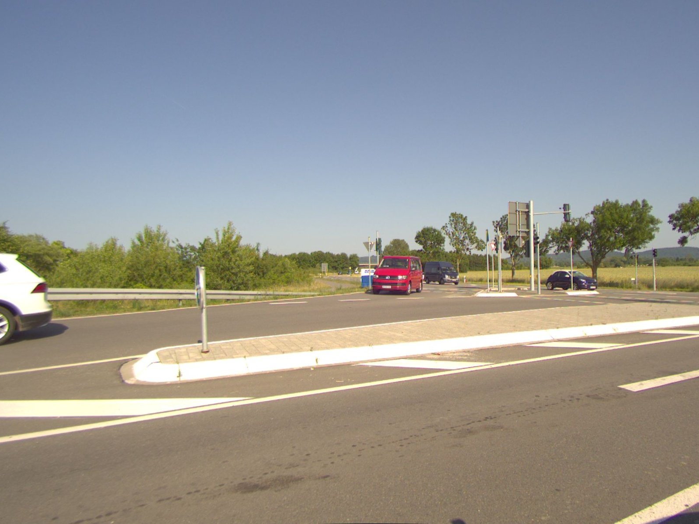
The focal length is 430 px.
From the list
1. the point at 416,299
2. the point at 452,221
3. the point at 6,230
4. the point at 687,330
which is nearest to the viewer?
the point at 687,330

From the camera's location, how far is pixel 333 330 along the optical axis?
7.91 metres

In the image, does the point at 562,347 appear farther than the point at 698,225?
No

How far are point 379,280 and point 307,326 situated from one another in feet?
41.0

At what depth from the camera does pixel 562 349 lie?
6.99 m

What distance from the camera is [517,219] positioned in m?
29.4

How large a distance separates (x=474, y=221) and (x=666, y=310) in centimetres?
6727

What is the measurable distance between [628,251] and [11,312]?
167 ft

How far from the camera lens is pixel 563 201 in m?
31.3

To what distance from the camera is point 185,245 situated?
39.3 meters

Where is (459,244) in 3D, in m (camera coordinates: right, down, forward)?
(19.82, -2.96, 76.43)

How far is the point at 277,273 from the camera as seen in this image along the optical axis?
147ft

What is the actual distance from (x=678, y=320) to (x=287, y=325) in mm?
9699

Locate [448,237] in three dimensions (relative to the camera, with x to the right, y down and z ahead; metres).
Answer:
(17.40, -4.07, 74.18)

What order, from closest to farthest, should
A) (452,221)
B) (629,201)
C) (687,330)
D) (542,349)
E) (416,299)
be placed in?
1. (542,349)
2. (687,330)
3. (416,299)
4. (629,201)
5. (452,221)

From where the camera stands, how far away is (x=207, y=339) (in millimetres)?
7420

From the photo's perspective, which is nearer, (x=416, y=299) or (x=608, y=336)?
(x=608, y=336)

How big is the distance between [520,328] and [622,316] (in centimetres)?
360

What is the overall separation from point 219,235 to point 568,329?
98.2 feet

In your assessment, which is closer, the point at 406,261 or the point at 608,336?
the point at 608,336

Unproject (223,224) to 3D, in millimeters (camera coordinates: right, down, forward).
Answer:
(-9974, -2834, 35003)

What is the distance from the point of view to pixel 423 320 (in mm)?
9428

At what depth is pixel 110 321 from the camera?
1021 cm
